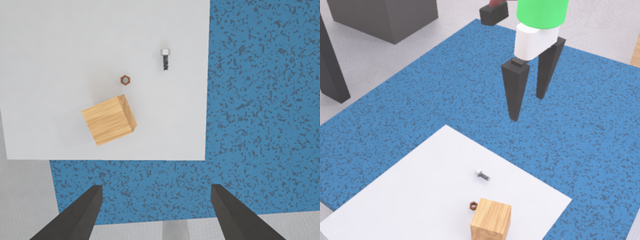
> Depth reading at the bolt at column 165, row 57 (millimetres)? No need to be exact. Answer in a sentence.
The estimated depth of the bolt at column 165, row 57 from the camera is 369 mm.
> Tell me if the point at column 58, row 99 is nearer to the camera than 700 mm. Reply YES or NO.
YES
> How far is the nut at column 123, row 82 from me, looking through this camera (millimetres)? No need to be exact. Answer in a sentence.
The z-distance from the camera to the nut at column 123, row 82 is 381 mm.
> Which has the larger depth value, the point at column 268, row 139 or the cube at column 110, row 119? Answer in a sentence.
Measured from the camera, the farther of the point at column 268, row 139 and the cube at column 110, row 119 is the point at column 268, row 139.
